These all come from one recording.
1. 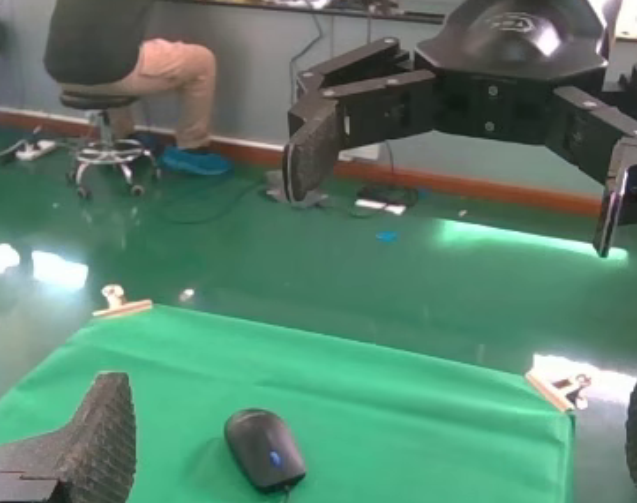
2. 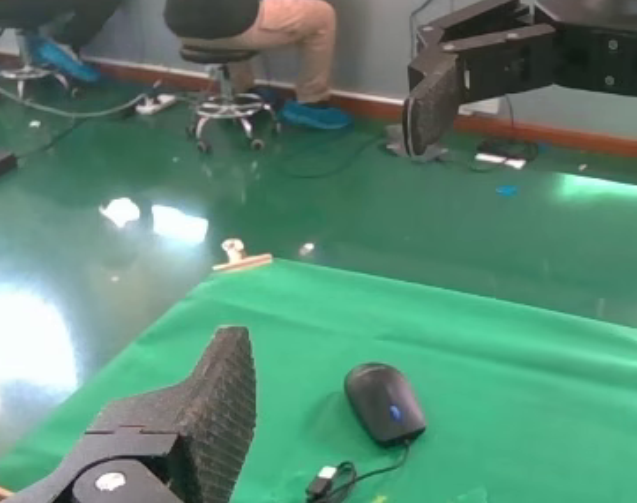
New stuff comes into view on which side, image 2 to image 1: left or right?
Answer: right
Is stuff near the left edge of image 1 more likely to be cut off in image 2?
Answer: no
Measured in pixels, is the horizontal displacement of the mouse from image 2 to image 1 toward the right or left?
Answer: left
